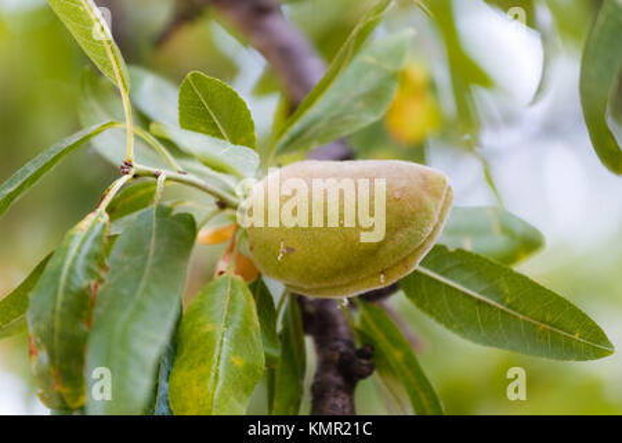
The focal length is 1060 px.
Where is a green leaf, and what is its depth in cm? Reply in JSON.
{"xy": [501, 308], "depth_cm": 21.1}
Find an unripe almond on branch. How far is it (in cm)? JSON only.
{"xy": [343, 224], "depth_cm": 18.6}
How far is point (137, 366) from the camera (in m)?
0.166
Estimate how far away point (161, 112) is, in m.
0.267
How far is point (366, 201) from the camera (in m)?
0.185
